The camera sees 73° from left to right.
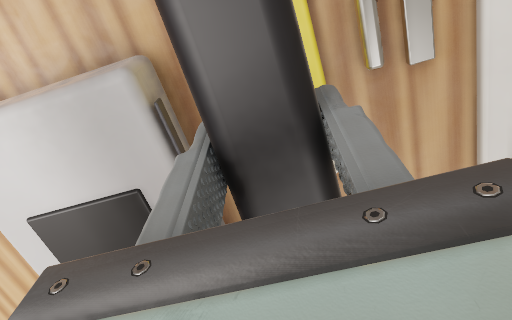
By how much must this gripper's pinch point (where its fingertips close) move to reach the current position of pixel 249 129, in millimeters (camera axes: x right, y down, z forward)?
(-10, 8, -46)

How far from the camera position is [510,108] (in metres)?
0.469

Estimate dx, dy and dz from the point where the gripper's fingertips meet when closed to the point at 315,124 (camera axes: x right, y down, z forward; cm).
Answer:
(1.7, 0.5, -4.4)

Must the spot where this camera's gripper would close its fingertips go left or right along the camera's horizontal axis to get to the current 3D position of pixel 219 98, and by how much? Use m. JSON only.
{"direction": "left", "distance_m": 0.022}

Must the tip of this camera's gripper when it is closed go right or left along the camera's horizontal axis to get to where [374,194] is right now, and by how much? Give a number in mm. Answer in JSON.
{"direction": "right", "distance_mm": 17}

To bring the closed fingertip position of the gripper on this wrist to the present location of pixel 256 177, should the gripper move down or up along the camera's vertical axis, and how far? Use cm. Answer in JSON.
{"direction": "down", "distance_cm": 2.8}

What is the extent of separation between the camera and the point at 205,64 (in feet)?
0.423

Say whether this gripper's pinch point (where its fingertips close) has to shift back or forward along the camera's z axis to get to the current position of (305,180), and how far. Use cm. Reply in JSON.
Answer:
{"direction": "back", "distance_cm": 3.7}

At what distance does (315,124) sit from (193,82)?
52 mm

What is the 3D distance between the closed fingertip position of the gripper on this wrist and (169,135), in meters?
0.275

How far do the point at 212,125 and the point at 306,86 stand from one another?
41mm

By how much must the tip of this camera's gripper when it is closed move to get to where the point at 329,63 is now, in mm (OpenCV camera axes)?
(92, -110, 280)

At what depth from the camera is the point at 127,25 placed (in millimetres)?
445

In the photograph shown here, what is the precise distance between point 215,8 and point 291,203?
84 mm

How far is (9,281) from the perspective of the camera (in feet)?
2.242

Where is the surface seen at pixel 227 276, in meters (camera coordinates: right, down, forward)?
(-0.005, 0.022, 0.065)

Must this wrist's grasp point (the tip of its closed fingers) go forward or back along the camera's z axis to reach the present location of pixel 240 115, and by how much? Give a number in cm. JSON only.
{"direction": "back", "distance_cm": 4.8}

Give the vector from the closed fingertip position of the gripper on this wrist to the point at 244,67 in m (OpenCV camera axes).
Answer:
(-0.012, -0.015, -0.056)

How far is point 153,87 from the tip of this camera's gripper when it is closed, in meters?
0.299

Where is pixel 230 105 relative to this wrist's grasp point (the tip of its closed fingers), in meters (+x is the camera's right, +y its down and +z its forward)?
(-0.018, -0.001, -0.049)
